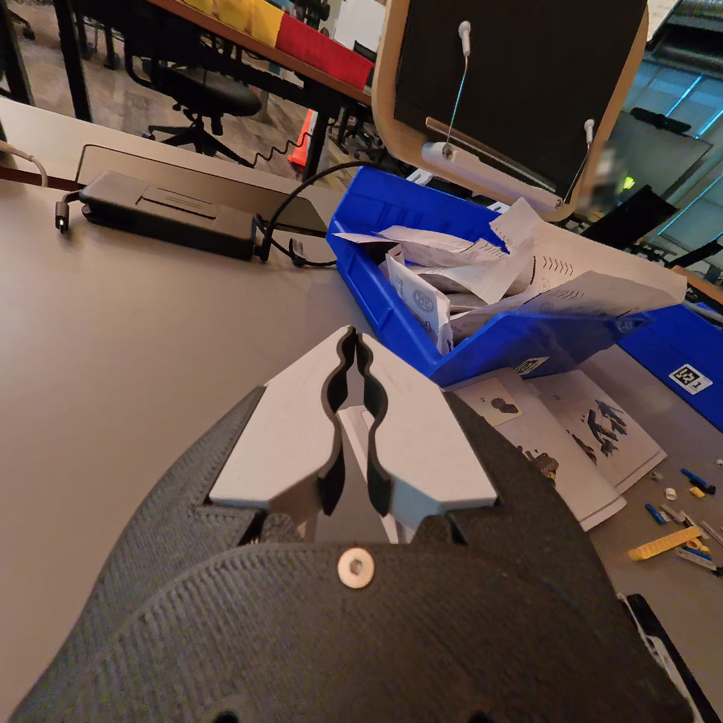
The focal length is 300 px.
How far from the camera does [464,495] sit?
0.066m

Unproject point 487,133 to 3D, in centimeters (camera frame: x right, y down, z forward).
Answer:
(12.9, -23.4, 31.1)

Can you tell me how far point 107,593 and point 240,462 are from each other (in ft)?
0.096

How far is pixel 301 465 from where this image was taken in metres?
0.072

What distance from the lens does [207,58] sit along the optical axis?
1.191 metres

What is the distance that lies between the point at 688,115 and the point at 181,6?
24.480ft

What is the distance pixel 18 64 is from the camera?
3.702 feet

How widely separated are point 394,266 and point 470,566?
0.213m

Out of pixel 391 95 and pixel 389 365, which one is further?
pixel 391 95

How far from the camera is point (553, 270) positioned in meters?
0.202

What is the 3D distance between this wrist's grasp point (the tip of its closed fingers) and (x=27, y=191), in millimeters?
303

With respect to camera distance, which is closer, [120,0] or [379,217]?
[379,217]

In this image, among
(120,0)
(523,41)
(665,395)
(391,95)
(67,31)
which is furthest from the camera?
(67,31)

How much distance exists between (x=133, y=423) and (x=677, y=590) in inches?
14.82

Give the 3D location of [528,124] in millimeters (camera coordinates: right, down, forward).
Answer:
(180, -256, 329)

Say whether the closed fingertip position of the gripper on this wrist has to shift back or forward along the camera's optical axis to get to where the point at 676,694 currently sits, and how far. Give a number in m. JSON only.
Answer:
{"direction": "back", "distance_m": 0.111}

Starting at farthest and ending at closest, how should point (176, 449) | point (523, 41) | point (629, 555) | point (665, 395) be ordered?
point (665, 395)
point (523, 41)
point (629, 555)
point (176, 449)

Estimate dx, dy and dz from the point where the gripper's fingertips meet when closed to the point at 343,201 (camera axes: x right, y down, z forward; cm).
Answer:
(-1.8, -14.4, 14.7)

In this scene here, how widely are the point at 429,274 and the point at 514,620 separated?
0.264 m

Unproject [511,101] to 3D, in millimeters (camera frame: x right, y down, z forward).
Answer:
(152, -264, 309)

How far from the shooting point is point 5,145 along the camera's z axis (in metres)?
0.247

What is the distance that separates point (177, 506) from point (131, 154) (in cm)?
44.4

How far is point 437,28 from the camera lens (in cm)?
25.6

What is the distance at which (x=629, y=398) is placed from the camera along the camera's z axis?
1.357 feet

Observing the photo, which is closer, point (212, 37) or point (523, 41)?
point (523, 41)

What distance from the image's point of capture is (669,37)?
4569 mm

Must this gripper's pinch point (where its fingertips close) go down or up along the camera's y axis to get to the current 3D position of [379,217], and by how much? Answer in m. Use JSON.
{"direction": "up", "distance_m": 0.141}
